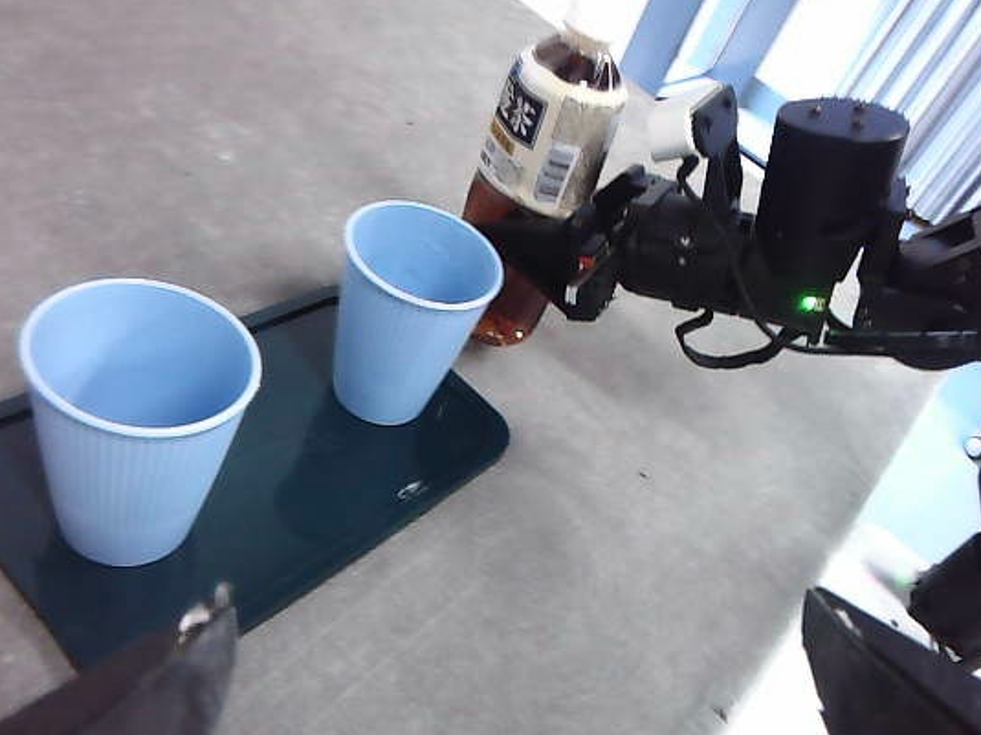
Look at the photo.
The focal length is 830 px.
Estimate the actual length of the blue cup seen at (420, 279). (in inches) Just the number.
4.9
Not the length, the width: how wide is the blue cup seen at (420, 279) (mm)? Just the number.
72
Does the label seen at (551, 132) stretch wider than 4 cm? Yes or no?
Yes
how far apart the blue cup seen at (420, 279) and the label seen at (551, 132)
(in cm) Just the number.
11.1
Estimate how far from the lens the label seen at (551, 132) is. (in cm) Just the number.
44.0
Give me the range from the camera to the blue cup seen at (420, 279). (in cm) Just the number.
48.3
